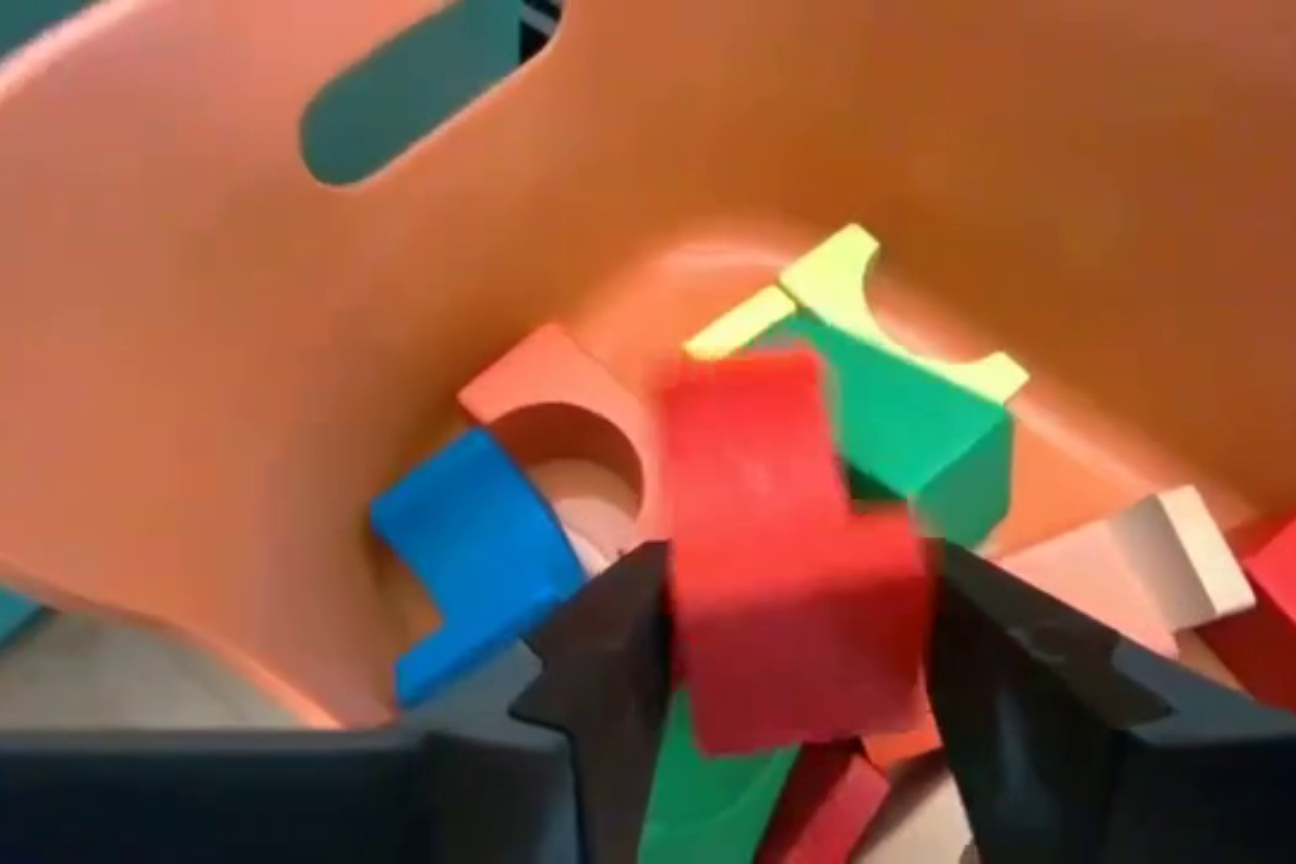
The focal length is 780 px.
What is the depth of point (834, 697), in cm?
9.5
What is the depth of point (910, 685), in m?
0.096
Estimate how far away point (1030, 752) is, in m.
0.073
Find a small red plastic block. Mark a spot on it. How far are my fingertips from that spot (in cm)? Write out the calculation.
Where the fingertips would meet: at (793, 567), depth ≈ 10.9 cm
Small red plastic block: at (776, 577), depth ≈ 8.8 cm
Forward = object depth - fingertip depth = 8.8 - 10.9 = -2.1 cm
Right of the fingertips ≈ -0.4 cm
Down from the fingertips ≈ -0.2 cm
Distance = √(forward² + right² + down²) = √((-2.1)² + (-0.4)² + (-0.2)²) = 2.1 cm
